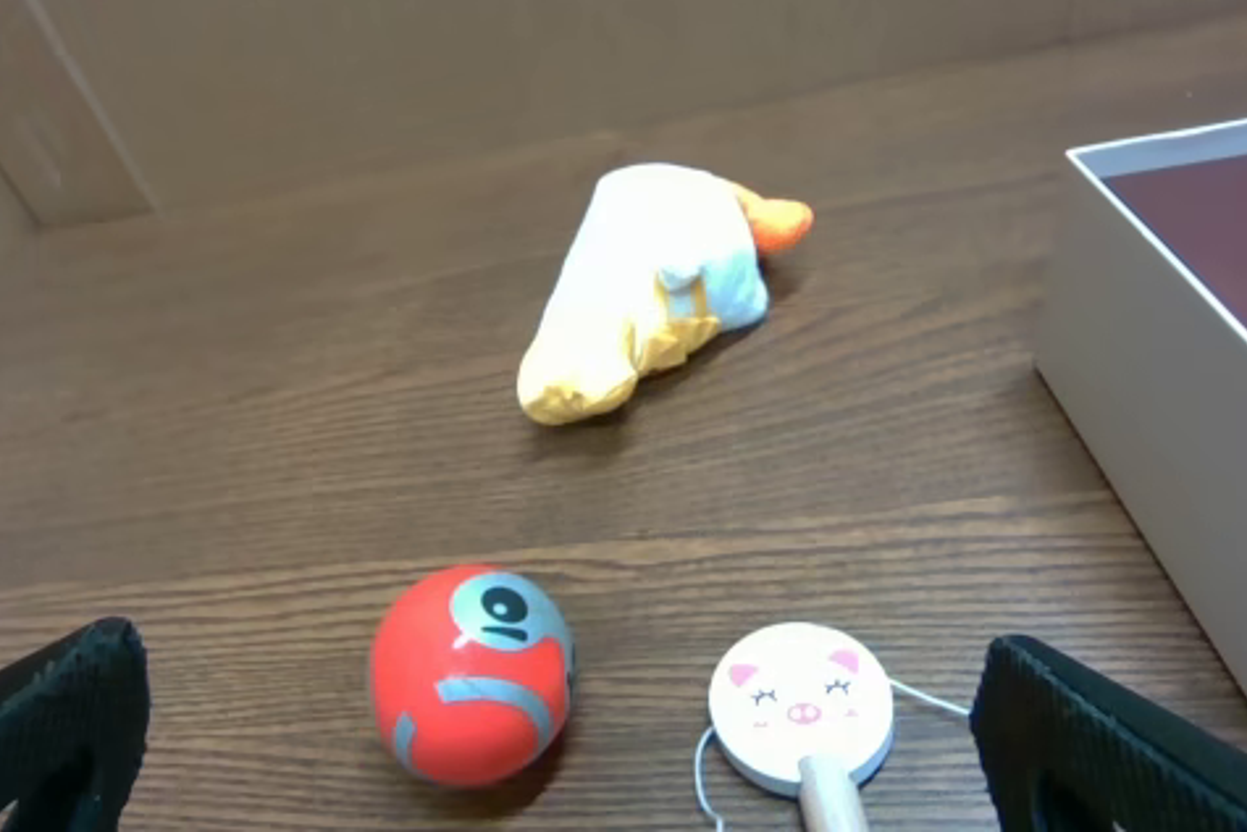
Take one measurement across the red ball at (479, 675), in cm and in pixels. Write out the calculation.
Actual size ≈ 5.5 cm
Opposite edges: (371, 675), (573, 675)
Apparent size = 573 − 371 = 202 px
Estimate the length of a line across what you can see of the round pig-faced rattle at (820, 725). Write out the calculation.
Actual size ≈ 4.7 cm
Opposite edges: (712, 725), (891, 725)
Apparent size = 891 − 712 = 179 px
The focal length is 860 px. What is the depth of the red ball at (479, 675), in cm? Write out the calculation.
Depth = focal length × actual size / apparent size = 860 × 5.5 / 202 = 23.4 cm
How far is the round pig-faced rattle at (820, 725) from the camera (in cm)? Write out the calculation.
Depth = focal length × actual size / apparent size = 860 × 4.7 / 179 = 22.6 cm
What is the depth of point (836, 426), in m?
0.33
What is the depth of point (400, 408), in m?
0.40
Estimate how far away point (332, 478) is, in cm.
37.1
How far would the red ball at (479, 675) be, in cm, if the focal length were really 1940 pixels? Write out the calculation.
Depth = focal length × actual size / apparent size = 1940 × 5.5 / 202 = 52.8 cm
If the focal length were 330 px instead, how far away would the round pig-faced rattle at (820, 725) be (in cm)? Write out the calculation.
Depth = focal length × actual size / apparent size = 330 × 4.7 / 179 = 8.7 cm
